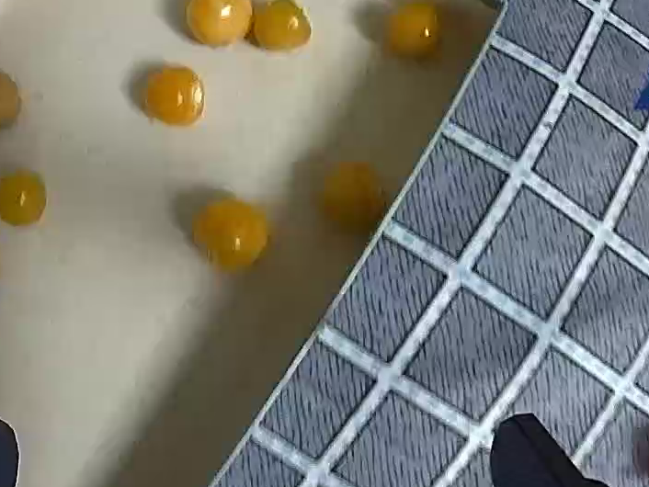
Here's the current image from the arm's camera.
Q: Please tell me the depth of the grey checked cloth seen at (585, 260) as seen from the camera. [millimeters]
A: 177 millimeters
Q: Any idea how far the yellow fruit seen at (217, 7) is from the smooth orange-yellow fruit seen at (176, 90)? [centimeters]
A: 3.4 centimeters
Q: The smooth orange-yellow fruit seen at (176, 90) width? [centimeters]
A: 2.1 centimeters
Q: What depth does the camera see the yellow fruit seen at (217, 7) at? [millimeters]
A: 188 millimeters
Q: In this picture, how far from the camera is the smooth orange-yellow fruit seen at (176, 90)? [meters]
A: 0.189 meters
